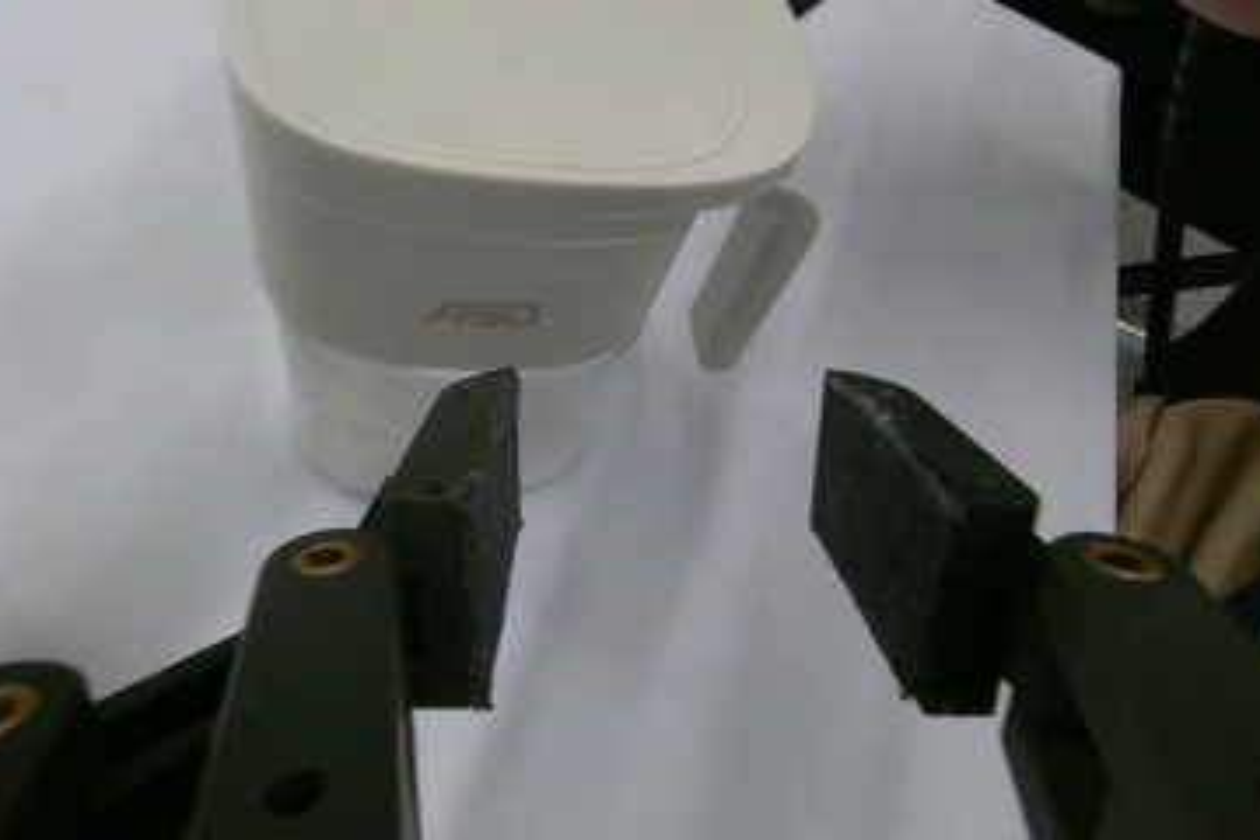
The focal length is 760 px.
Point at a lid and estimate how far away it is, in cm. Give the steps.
Position in the image: (638, 99)
Edge pixels: (253, 105), (813, 105)
Apparent size = 813 − 253 = 560 px
Physical size ≈ 8.1 cm
Depth = focal length × physical size ÷ apparent size = 760 × 8.1 ÷ 560 = 11.0 cm
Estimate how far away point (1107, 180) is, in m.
0.328
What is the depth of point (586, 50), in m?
0.113
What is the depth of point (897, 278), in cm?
27.0
